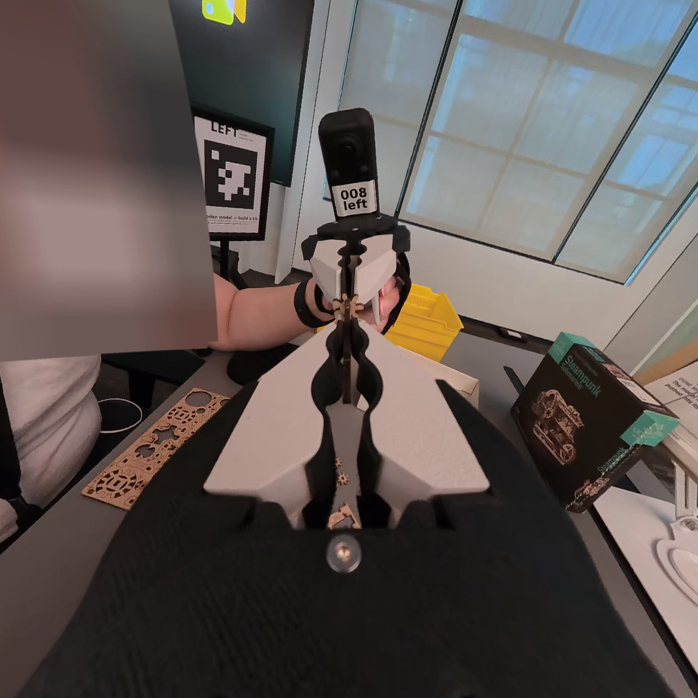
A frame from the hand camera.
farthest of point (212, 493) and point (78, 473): point (78, 473)
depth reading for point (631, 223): 2.57 meters
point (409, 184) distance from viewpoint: 2.64 meters
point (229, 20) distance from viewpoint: 1.11 meters
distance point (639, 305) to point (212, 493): 3.99 meters
